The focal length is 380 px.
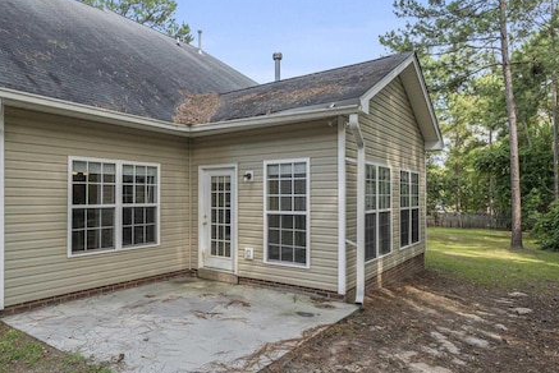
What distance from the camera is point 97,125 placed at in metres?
5.58

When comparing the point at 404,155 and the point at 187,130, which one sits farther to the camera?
the point at 404,155

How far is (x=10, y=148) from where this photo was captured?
179 inches

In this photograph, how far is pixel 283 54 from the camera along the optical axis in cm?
1264

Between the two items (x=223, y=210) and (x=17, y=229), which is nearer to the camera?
(x=17, y=229)

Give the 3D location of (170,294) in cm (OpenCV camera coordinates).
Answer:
(-173, 170, 578)

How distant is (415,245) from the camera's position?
350 inches

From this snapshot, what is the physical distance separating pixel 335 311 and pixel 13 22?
7.37 m

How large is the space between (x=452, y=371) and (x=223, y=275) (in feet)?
13.1

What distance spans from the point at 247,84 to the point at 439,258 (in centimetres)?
843

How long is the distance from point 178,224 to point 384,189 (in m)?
3.90

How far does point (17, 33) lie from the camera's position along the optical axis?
5.99 metres

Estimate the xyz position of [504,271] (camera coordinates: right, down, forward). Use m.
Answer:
(5.24, 2.00, 9.52)

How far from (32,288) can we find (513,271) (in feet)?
32.9

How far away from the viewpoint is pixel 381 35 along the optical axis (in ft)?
49.7

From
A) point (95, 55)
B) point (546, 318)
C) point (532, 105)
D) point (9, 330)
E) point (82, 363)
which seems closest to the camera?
point (82, 363)

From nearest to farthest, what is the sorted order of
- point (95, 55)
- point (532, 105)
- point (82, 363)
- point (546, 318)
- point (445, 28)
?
point (82, 363)
point (546, 318)
point (95, 55)
point (445, 28)
point (532, 105)

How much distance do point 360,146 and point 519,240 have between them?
11224 mm

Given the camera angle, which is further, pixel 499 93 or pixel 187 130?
pixel 499 93

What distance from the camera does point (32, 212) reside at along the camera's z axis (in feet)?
15.7

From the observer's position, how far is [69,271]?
17.1ft

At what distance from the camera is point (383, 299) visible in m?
6.29

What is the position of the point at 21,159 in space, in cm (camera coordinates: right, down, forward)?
(-343, -36, 465)
